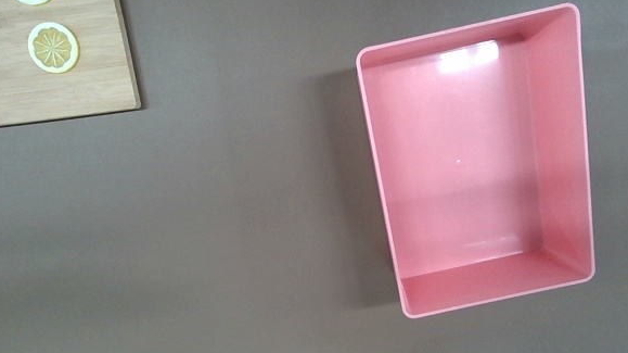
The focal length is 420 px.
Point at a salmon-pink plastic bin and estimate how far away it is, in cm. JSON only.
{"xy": [473, 106], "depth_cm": 55.7}
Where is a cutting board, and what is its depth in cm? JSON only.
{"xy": [21, 92], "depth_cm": 52.3}
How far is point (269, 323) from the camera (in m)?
0.626
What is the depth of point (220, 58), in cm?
53.7
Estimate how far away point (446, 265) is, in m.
0.609
